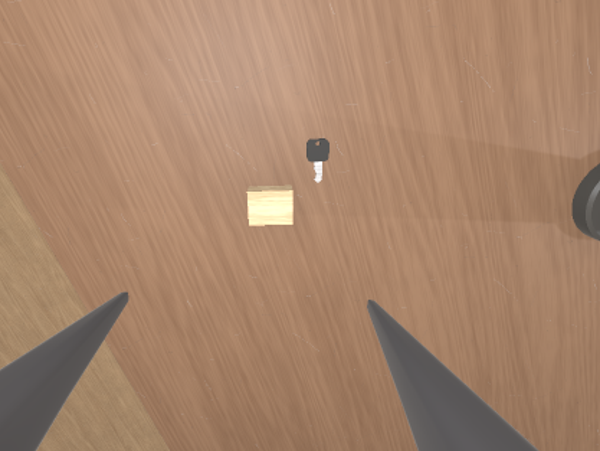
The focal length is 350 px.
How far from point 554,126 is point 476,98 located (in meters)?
0.080

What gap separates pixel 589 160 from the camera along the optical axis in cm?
36.0

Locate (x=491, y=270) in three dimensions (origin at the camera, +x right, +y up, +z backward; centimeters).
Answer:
(20.4, -4.8, -39.4)

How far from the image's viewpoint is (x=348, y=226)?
1.204ft

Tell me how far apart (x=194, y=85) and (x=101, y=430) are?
5.352 ft

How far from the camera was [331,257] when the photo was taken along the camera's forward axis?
1.238 feet

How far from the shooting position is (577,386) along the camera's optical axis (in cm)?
45.6

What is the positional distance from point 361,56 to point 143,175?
0.231 m

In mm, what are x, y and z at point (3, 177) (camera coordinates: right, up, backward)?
(-933, 150, -1036)

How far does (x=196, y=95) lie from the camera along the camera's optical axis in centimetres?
31.5

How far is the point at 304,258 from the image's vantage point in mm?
376

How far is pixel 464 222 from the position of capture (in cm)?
37.4

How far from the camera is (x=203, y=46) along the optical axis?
0.303 m

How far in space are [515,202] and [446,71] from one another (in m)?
0.149
